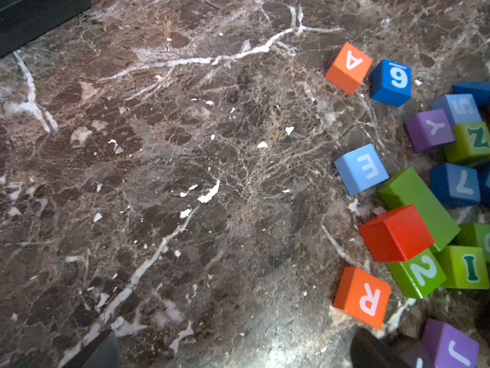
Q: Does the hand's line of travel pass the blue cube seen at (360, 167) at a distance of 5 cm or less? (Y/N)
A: N.
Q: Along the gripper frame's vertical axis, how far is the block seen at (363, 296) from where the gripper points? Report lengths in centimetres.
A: In gripper coordinates, the vertical correction needed to align with the block seen at (363, 296) is 3.7 cm down.
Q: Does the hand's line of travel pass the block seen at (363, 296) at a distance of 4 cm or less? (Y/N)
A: N.
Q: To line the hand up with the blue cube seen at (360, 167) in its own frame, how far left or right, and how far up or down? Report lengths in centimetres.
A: It's 9.9 cm right and 3.0 cm up in the gripper's frame.
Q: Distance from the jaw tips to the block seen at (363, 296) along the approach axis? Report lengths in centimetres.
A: Something like 5.7 cm.
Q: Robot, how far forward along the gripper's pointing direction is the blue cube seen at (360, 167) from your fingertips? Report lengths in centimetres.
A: Something like 11.6 cm.
